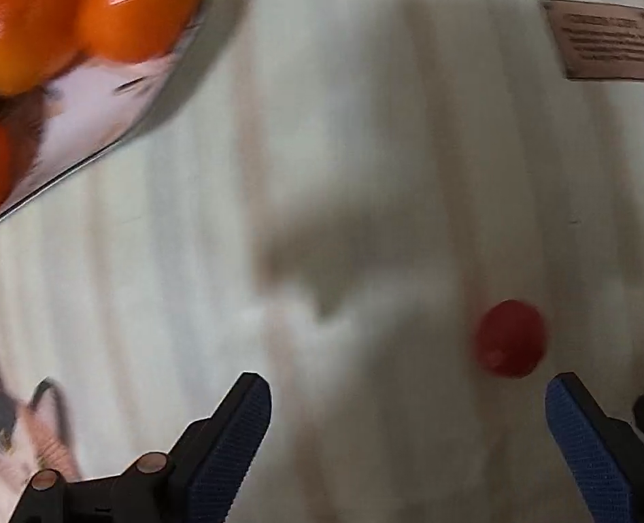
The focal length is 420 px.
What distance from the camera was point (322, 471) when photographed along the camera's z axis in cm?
16.9

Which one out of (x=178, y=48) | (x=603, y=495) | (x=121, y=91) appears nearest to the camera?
(x=603, y=495)

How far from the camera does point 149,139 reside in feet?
0.60

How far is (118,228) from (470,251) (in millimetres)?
160

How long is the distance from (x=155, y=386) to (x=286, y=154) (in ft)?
0.40

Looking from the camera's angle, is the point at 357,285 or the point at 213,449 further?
the point at 357,285

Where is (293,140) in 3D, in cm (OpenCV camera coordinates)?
(-1.3, -5.1, 17.2)

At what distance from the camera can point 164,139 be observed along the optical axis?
0.18m

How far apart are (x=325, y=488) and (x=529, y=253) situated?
13.7cm

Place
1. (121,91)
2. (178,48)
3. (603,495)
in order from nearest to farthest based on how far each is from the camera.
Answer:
(603,495) < (178,48) < (121,91)

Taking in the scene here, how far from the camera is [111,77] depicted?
17.9 centimetres

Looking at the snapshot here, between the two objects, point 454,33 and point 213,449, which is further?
point 454,33

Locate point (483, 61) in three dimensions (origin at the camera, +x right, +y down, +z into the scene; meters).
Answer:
(0.069, -0.090, 0.161)

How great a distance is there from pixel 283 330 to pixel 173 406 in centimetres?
6.7

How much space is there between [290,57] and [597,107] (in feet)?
0.47

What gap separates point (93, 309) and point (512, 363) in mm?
191

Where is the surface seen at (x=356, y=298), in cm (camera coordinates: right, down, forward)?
(1.4, 1.5, 16.8)

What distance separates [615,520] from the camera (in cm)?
5.4

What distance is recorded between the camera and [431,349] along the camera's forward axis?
0.16m

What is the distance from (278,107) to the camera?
17.3 centimetres

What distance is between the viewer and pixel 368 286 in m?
0.17

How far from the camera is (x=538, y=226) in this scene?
15.8 cm

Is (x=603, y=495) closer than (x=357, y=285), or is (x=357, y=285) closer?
(x=603, y=495)
